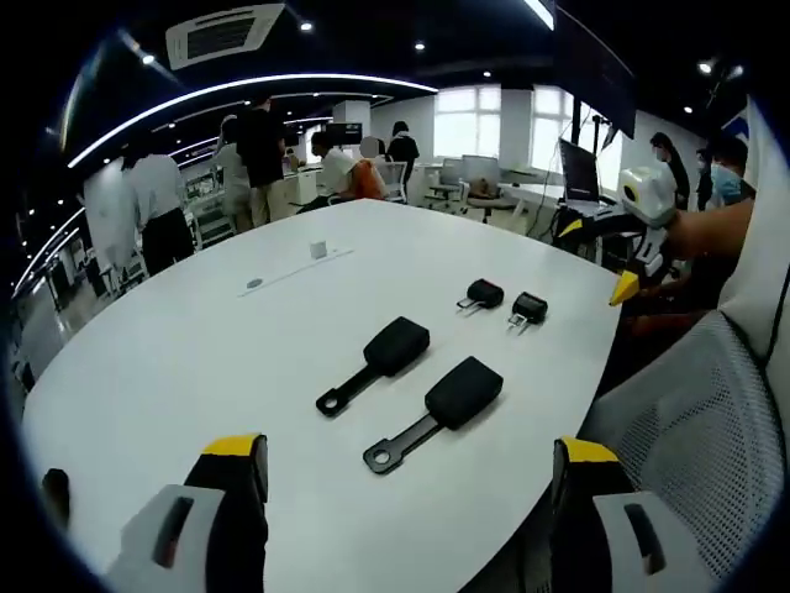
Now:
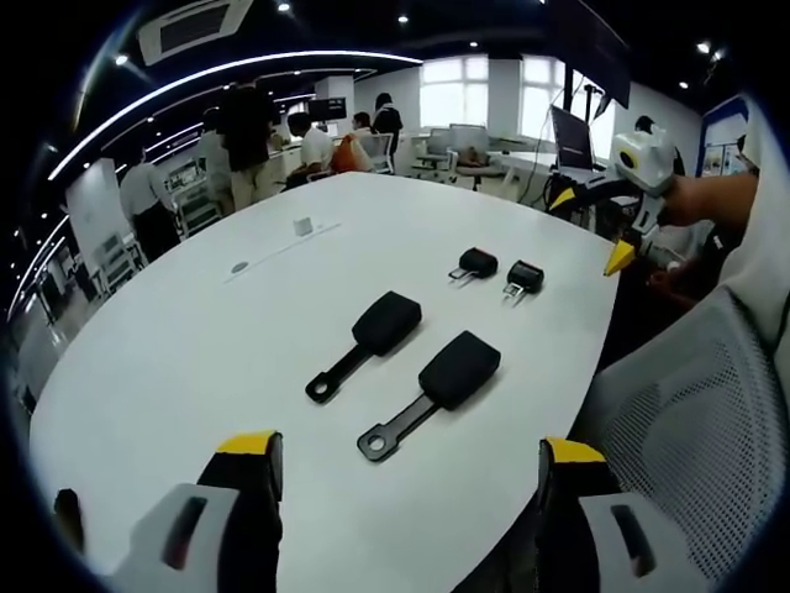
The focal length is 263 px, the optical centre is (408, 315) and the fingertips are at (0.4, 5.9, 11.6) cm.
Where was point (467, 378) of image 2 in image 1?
[470, 400]
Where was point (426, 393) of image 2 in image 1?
[431, 413]
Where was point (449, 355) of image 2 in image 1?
[455, 378]
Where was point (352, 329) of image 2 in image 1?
[363, 350]
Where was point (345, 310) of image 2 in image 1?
[356, 332]
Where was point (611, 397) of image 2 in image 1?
[609, 421]
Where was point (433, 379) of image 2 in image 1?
[439, 400]
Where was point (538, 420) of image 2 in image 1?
[538, 442]
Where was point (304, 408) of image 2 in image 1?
[313, 420]
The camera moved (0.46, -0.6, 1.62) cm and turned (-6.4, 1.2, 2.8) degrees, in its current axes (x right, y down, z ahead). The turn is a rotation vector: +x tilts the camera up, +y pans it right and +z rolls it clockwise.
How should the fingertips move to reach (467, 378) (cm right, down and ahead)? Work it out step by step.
In image 1: (470, 400)
Lens distortion: too large to triangulate
Depth by eye ≈ 23.3 cm
Right of the camera ≈ 5.4 cm
Down from the camera ≈ 5.8 cm
From the fingertips = (right, down, depth) - fingertips = (5.4, 5.8, 23.3) - (0.4, 5.9, 11.6) = (5.0, -0.1, 11.7) cm
Is that point where the fingertips would close? no
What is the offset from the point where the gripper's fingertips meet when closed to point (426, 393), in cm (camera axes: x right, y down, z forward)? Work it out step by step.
In image 1: (431, 413)
Lens distortion: too large to triangulate
Depth by eye ≈ 23.9 cm
Right of the camera ≈ 1.7 cm
Down from the camera ≈ 7.3 cm
From the fingertips = (right, down, depth) - fingertips = (1.7, 7.3, 23.9) - (0.4, 5.9, 11.6) = (1.3, 1.4, 12.3) cm
Is that point where the fingertips would close? no
